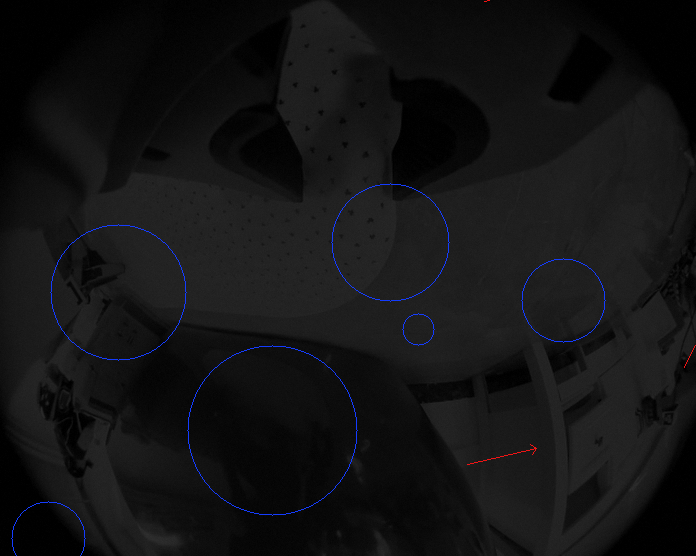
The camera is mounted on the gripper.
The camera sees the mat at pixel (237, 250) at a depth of 0.157m.
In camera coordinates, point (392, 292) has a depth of 0.189m.
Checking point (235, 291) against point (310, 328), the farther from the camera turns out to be point (310, 328).
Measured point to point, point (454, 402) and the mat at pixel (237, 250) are 0.968m apart.
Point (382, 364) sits 0.341m from the camera.
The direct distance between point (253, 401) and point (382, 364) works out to 0.270m.
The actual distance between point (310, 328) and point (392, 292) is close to 0.167m.
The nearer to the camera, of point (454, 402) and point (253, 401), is point (253, 401).
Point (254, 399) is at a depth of 0.211m.
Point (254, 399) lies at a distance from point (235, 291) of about 0.179m.
